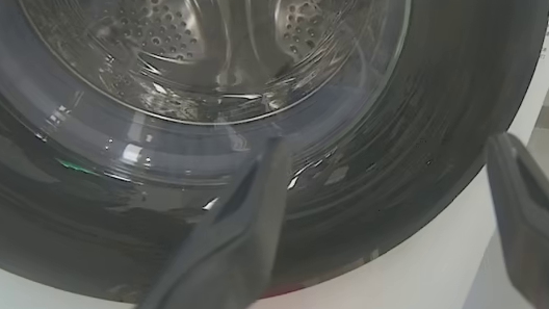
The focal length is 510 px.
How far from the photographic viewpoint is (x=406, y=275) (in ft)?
1.705

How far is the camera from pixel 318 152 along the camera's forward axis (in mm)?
430

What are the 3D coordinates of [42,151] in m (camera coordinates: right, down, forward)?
(-0.167, -0.003, 0.416)

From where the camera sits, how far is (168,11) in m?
0.419

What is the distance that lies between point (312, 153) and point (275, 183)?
13.43 inches

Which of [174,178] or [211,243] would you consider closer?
[211,243]

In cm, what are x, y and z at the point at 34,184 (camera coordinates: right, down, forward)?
(-16.9, 2.1, 41.2)

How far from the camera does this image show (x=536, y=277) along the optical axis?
71 millimetres

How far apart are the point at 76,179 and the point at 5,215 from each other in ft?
0.168

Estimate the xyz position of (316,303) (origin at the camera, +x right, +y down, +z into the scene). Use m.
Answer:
(0.045, 0.151, 0.532)

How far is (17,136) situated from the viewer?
0.408 metres

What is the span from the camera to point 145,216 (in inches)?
16.96

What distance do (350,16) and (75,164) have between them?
0.783ft

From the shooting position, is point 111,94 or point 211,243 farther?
point 111,94

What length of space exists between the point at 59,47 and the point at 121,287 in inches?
7.71

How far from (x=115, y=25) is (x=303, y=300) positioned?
307 mm

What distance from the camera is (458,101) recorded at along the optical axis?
0.364 metres

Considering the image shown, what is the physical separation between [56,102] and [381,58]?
254mm

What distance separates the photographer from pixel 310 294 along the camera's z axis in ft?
1.719

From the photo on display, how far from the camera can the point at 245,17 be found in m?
0.412
